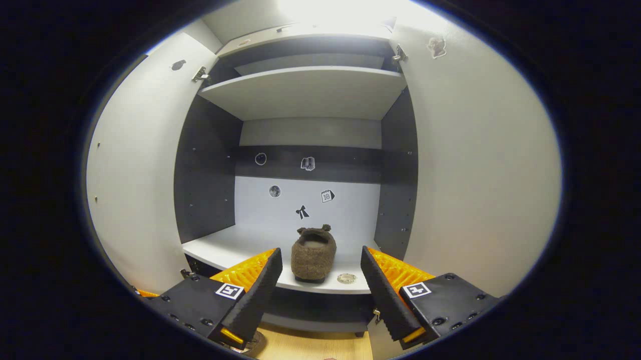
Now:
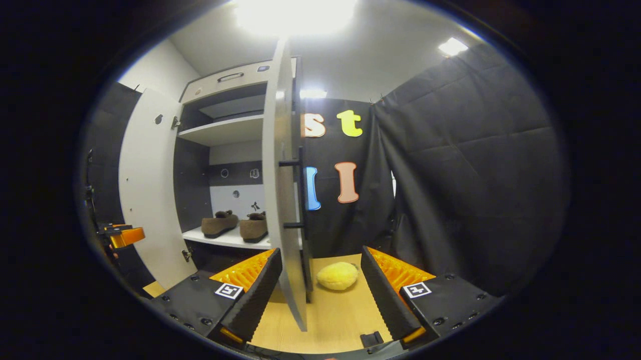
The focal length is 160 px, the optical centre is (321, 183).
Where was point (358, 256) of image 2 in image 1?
hidden
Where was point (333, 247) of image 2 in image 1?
hidden
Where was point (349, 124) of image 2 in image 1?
hidden
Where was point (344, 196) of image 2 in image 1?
hidden
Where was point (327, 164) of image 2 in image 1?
hidden
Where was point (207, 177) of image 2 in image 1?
[233, 162]
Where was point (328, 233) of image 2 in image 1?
hidden
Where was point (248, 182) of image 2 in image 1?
[295, 176]
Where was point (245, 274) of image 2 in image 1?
on the gripper
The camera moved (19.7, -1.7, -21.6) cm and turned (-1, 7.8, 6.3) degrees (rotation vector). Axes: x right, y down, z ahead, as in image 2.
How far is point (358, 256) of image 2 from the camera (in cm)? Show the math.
In image 1: hidden, so can't triangulate
Depth by eye ~ 101.8 cm
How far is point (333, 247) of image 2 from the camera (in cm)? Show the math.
In image 1: hidden, so can't triangulate
Depth by eye ~ 114.6 cm
